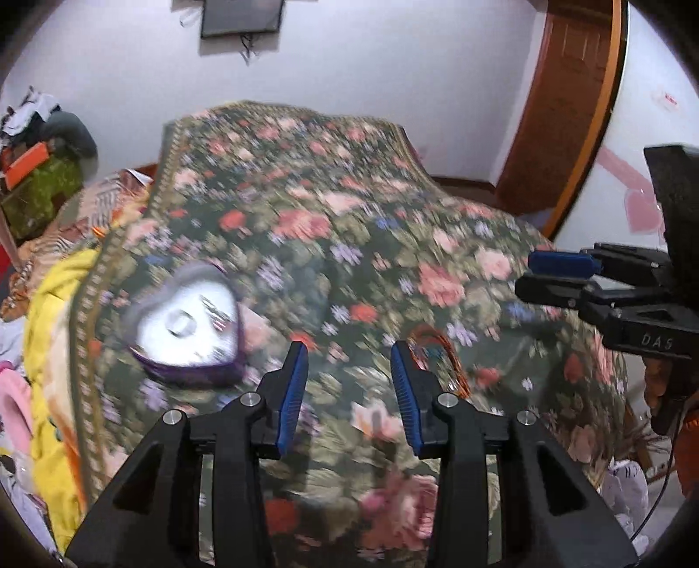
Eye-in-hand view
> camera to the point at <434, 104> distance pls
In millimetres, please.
Around 1448mm.
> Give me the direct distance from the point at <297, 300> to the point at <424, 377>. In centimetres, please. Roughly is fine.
Approximately 16cm.
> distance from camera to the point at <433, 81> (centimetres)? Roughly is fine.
131cm or so.
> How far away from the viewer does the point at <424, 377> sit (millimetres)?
Depth: 89mm.
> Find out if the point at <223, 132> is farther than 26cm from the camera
yes
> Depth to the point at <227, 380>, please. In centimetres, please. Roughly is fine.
The depth is 17cm.
